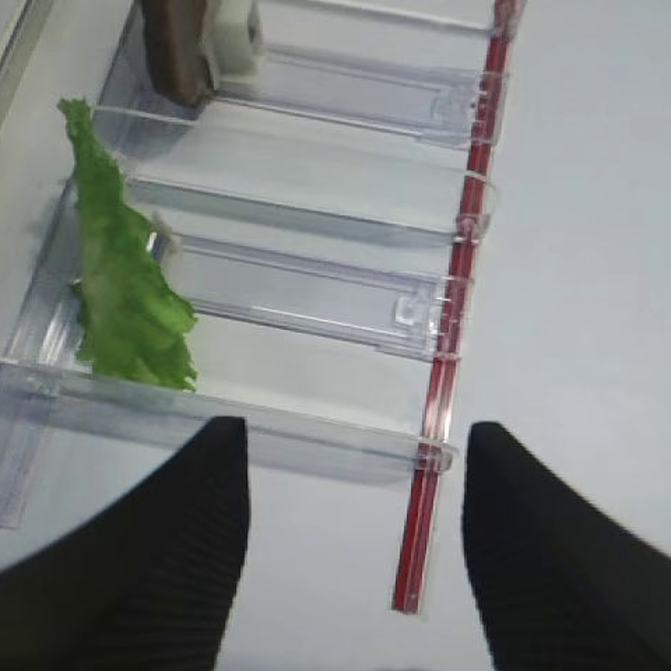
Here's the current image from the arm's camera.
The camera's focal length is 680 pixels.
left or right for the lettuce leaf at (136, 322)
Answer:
left
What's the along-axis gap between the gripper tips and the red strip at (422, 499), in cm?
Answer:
12.9 cm
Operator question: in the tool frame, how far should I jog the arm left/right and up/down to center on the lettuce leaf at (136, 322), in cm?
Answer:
left by 7.9 cm, down by 2.3 cm
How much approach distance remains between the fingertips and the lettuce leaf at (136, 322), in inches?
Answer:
4.6 in
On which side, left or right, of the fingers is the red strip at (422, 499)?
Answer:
right
